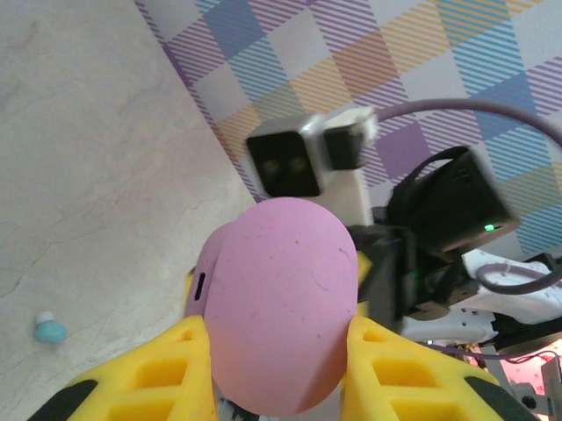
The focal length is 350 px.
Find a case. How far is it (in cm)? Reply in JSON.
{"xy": [281, 303], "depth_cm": 9.0}
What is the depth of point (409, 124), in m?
0.64
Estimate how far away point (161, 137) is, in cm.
51.1
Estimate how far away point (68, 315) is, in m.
0.30
